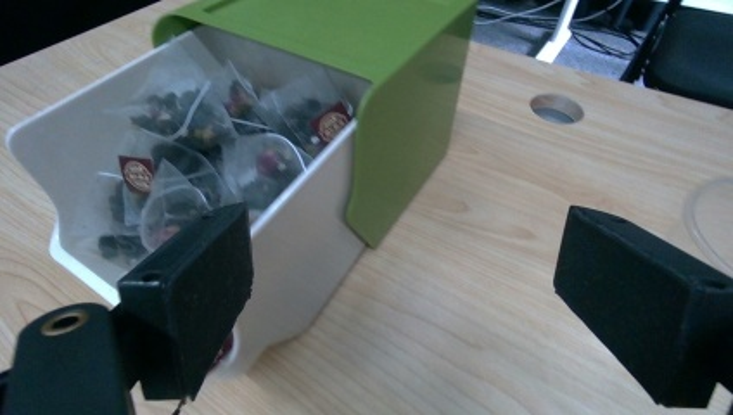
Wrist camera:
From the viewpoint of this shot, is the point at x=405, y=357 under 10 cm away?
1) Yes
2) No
2
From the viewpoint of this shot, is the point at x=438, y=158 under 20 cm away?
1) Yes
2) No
2
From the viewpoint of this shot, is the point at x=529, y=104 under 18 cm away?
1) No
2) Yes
1
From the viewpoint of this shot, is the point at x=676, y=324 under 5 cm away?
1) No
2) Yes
1
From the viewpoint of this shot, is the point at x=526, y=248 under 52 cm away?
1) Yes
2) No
1
